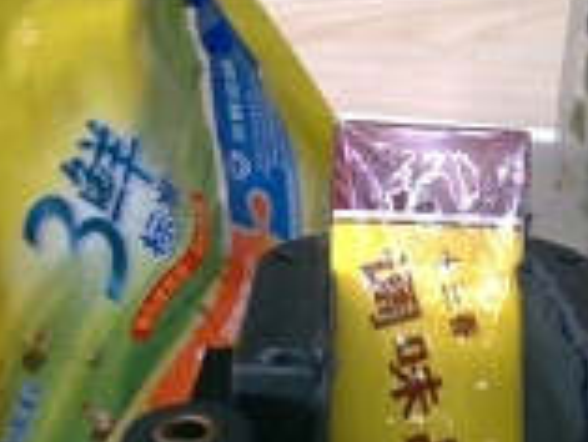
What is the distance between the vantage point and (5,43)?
0.137 m

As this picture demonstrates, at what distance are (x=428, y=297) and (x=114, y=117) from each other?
79 mm

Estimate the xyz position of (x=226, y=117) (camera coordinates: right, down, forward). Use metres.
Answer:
(-0.015, -0.023, 0.184)

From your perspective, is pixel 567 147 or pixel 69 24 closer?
pixel 69 24

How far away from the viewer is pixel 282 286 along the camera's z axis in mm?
92

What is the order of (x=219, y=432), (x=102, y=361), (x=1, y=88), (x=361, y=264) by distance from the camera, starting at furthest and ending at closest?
(x=102, y=361) > (x=1, y=88) > (x=361, y=264) > (x=219, y=432)

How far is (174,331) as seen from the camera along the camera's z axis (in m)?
0.168

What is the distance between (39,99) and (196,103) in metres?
0.040

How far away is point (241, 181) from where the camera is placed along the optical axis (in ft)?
0.615

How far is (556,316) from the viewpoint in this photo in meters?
0.084

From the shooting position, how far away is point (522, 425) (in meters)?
0.092

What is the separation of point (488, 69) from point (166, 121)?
0.195m

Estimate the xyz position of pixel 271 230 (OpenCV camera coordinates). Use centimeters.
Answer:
(-0.5, 0.2, 19.5)

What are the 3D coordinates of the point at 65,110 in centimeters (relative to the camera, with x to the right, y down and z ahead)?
(-4.0, -1.9, 14.5)

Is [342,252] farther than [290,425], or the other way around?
[342,252]

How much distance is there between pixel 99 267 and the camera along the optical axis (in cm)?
15.4

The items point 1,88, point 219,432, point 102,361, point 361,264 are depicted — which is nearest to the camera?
point 219,432

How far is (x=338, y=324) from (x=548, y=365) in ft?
0.081

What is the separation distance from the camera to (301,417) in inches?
2.99

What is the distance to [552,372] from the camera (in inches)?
3.30

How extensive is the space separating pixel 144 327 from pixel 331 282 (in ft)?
0.251

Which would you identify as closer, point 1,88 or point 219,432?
point 219,432

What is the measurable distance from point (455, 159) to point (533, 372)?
1.14 inches
